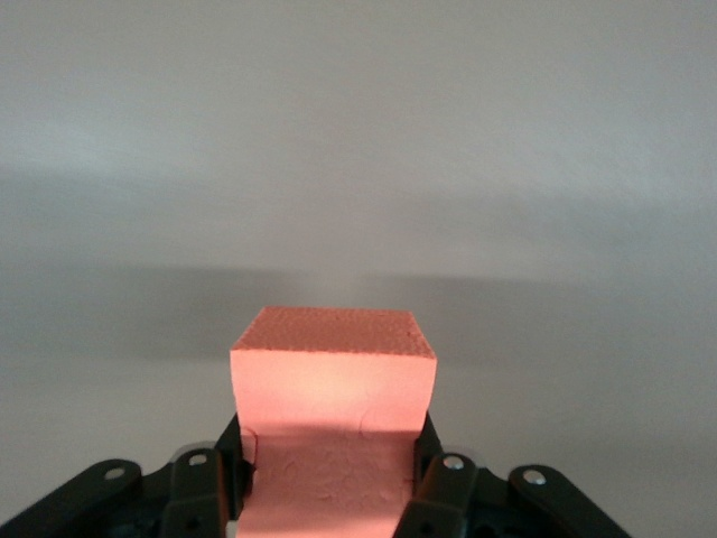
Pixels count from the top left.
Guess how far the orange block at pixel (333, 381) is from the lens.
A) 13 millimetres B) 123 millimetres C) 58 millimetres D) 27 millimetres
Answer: B) 123 millimetres
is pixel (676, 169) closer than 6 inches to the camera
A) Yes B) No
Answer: B) No
